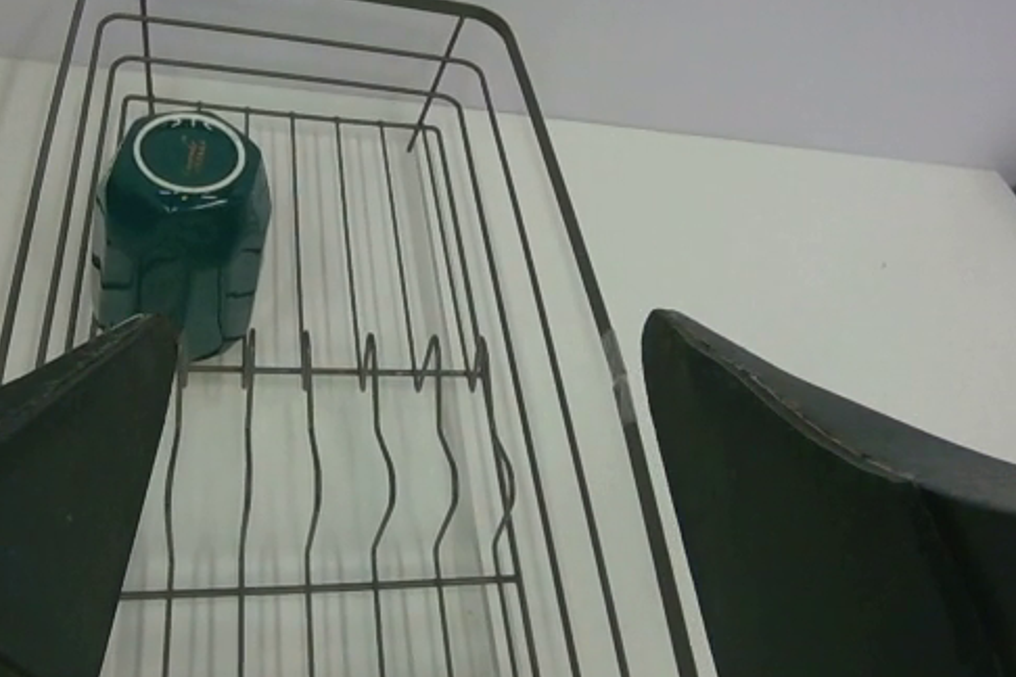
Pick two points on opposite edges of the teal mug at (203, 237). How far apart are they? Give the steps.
Physical size ≈ 7.2 cm
Endpoints: (100, 218), (262, 248)
Size in pixels = √((262 − 100)² + (248 − 218)²) = 165 px
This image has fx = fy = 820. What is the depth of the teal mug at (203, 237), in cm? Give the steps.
Distance from the camera = focal length × physical size / size in pixels = 820 × 7.2 / 165 = 35.8 cm
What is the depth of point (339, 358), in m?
0.457
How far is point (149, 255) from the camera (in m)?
0.354
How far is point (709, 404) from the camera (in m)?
0.116
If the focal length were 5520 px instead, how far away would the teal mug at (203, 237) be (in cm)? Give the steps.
Distance from the camera = focal length × physical size / size in pixels = 5520 × 7.2 / 165 = 240.9 cm
